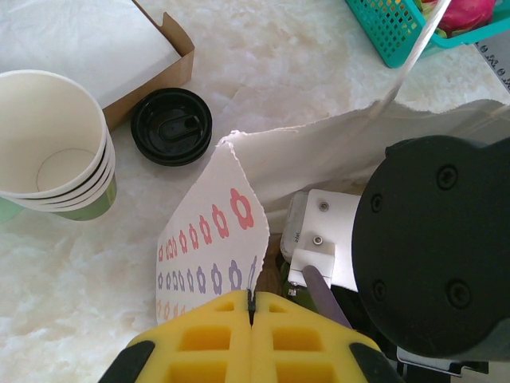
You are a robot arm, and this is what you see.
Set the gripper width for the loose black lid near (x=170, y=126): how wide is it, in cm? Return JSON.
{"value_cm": 8.9}

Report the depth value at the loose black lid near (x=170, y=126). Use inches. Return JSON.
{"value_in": 14.5}

